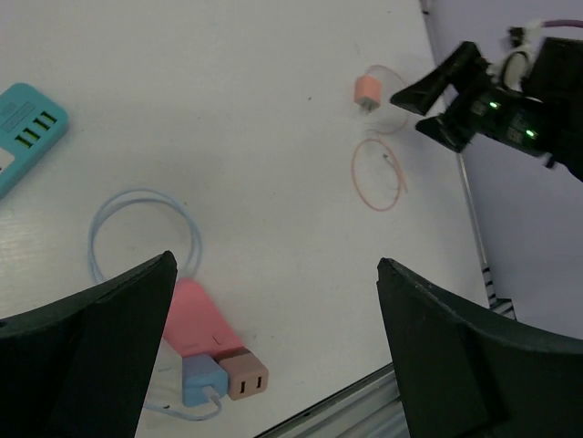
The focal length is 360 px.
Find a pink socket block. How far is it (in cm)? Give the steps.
Location: (197, 328)
Edge pixels: (170, 343), (217, 309)
Apparent size = sqrt((217 - 170)^2 + (343 - 309)^2) = 58 px
Real size ≈ 5.4 cm
Distance from the camera = focal length * real size / apparent size = 360 * 5.4 / 58 = 33.5 cm
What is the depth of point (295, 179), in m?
0.51
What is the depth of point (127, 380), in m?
0.11
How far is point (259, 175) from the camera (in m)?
0.47
